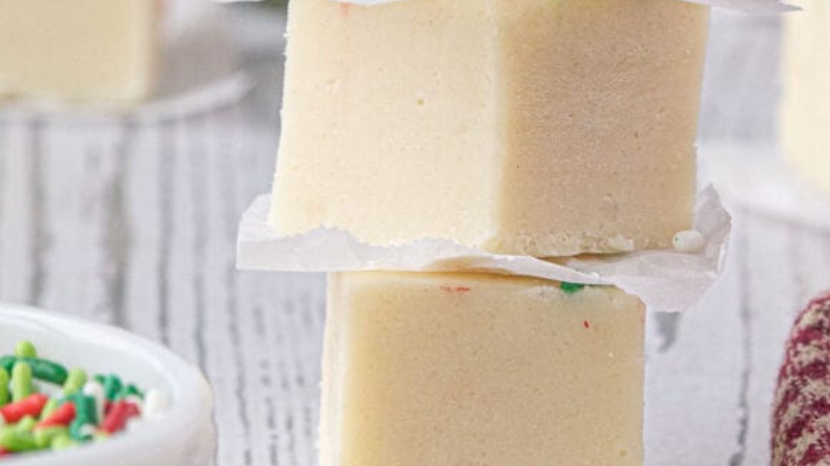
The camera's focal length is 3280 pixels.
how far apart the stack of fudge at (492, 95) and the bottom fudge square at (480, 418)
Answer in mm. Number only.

28

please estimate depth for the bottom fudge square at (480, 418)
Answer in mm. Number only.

279

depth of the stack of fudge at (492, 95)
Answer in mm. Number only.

274

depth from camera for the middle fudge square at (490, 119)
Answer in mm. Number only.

274

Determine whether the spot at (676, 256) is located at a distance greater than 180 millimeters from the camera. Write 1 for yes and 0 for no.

1

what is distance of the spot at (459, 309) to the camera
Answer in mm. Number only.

277

